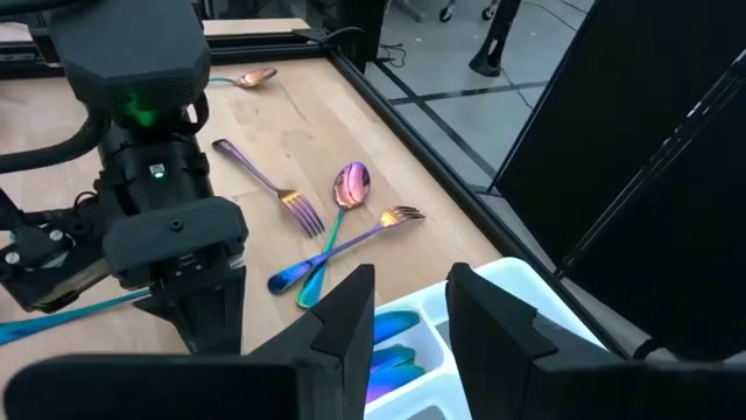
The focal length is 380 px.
Keeping the gripper fixed, to line up with it the smooth white plastic tray at (431, 398) would have to be pushed in this view to the left.
The side of the image the purple handle at (224, 146) must move toward to reach the silverware at (353, 176) is the right.
The gripper is, relative to the fork at (291, 197) in this image, on the right.
Toward the smooth white plastic tray at (431, 398), the silverware at (353, 176) must move in the image in this vertical direction: down.
